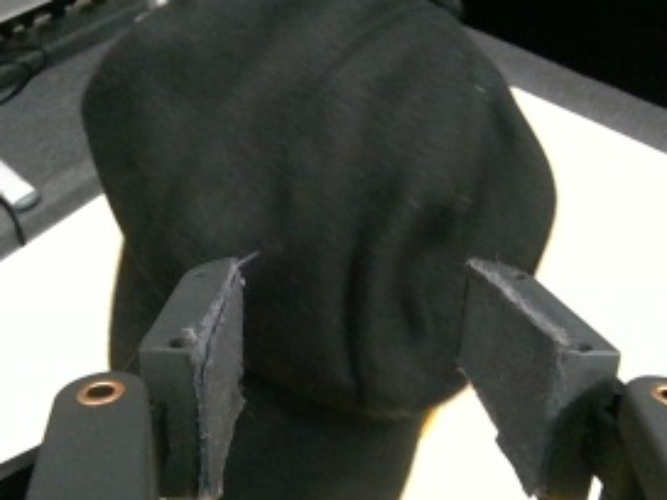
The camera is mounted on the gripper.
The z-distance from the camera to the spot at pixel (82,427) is 0.058 m.
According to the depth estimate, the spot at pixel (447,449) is 0.349 m from the camera.
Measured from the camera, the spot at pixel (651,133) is 1.542 m away.
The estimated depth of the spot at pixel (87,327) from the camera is 0.394 m.
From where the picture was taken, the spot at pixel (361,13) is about 0.177 m away.
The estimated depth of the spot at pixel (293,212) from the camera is 0.164 m.
